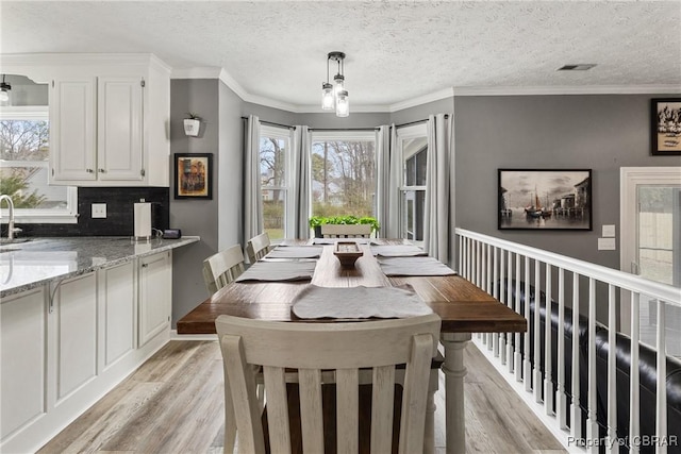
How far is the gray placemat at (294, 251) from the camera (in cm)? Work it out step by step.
Edge pixels: (269, 252), (321, 251)
True size ≈ 36.3 cm
Size in pixels = √((321 − 269)² + (252 − 251)²) = 52 px
Focal length ≈ 380 px
Distance from the camera = focal length × true size ÷ size in pixels = 380 × 36.3 ÷ 52 = 265.3 cm
